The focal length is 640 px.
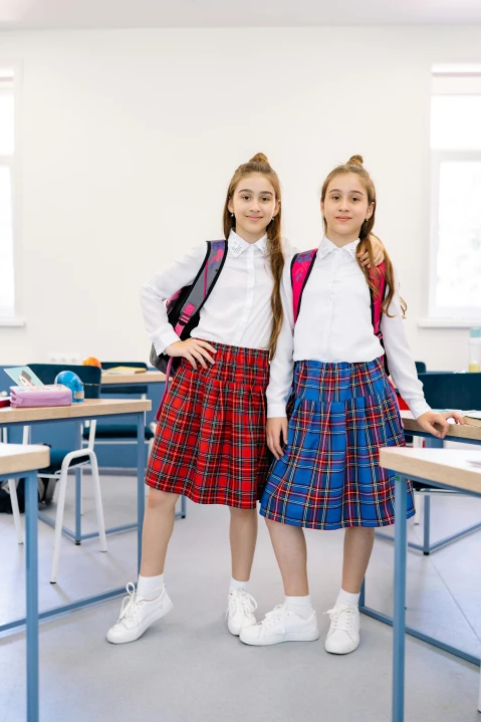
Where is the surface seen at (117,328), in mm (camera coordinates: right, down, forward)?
(-870, -228, 4549)

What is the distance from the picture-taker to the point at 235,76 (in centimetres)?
443

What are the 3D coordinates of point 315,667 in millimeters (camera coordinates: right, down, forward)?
(197, 800, 1673)

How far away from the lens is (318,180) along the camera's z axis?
4.44 meters

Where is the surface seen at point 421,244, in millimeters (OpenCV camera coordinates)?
(1243, -801, 4414)

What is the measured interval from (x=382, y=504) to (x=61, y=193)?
365 cm

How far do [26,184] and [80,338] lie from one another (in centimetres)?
117

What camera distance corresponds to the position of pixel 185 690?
155 centimetres

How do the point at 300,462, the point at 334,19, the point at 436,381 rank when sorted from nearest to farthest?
the point at 300,462 → the point at 436,381 → the point at 334,19

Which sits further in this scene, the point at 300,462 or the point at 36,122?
the point at 36,122

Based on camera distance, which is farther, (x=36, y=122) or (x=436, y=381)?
(x=36, y=122)

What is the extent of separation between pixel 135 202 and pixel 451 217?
2.22 meters

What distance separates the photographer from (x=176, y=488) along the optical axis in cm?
182

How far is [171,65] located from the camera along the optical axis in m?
4.45

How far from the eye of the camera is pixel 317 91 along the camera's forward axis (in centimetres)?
441

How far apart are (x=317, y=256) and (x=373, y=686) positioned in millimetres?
1122

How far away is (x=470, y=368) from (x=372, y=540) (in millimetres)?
2206

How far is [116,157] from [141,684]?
12.2 feet

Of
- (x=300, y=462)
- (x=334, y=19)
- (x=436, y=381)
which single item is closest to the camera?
(x=300, y=462)

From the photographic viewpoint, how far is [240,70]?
14.5ft

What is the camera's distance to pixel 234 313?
182 centimetres

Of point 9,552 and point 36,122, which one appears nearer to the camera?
point 9,552

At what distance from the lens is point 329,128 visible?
441 centimetres
